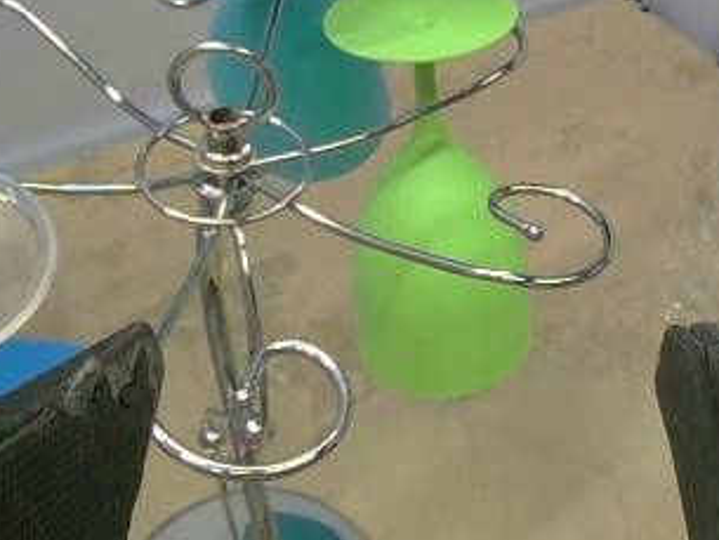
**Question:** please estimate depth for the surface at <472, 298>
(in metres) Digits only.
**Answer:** 0.43

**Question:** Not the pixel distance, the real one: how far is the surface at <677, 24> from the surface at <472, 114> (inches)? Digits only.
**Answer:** 14

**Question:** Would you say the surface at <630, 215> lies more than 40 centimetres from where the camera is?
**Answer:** yes

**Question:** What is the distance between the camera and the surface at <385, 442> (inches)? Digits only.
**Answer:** 26

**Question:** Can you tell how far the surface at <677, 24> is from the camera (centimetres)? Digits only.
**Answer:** 109

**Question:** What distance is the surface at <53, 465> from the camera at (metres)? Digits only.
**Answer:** 0.12

